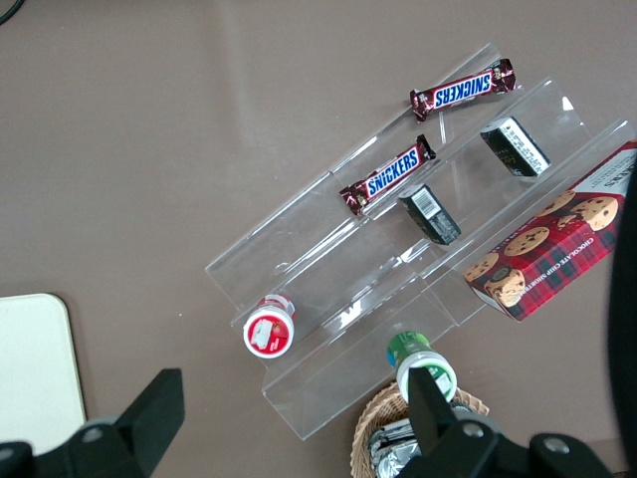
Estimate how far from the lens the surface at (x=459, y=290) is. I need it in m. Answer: 0.461 metres
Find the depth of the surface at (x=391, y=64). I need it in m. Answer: 0.569 metres
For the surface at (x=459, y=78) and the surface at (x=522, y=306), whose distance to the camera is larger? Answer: the surface at (x=459, y=78)
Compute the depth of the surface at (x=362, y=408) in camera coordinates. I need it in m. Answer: 0.619 metres
